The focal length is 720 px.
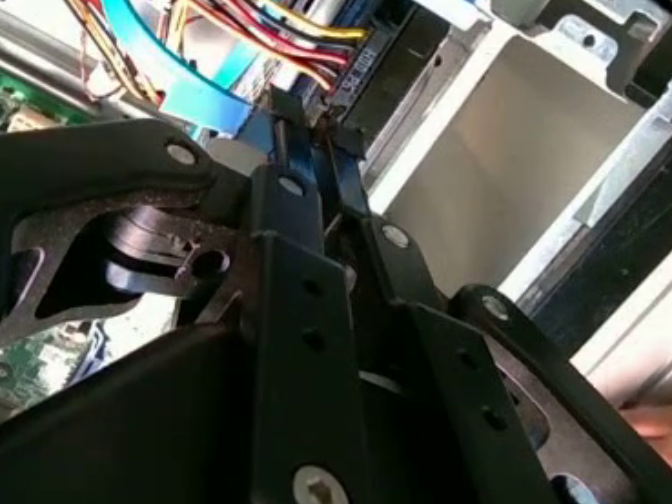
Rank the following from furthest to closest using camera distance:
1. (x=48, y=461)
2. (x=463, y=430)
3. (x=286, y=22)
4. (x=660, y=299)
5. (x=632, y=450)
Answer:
1. (x=660, y=299)
2. (x=286, y=22)
3. (x=632, y=450)
4. (x=463, y=430)
5. (x=48, y=461)

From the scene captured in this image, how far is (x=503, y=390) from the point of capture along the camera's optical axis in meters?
0.097

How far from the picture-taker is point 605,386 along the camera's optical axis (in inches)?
17.74

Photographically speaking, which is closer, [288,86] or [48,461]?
[48,461]

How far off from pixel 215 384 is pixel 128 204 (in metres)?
0.032

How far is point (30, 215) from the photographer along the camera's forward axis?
0.083 m

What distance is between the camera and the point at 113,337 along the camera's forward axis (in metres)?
0.370

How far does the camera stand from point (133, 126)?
0.110m

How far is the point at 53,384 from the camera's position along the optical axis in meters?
0.391

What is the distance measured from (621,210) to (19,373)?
0.324 m

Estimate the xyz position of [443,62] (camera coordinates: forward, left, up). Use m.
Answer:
(0.186, -0.027, 0.049)

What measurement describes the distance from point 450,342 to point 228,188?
0.145ft

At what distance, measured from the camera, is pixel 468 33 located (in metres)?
0.182

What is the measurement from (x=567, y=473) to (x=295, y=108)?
0.283 feet

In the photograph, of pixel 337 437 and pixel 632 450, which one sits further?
pixel 632 450

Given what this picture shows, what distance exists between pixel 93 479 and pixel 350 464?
2.4 cm

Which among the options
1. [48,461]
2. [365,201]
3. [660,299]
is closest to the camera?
[48,461]

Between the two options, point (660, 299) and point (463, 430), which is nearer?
point (463, 430)

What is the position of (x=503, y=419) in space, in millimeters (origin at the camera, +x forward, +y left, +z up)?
(91, -20, -20)

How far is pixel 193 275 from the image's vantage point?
0.113 metres

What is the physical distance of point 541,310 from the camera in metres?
0.198

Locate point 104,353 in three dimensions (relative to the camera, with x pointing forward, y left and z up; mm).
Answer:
(374, 122, -54)
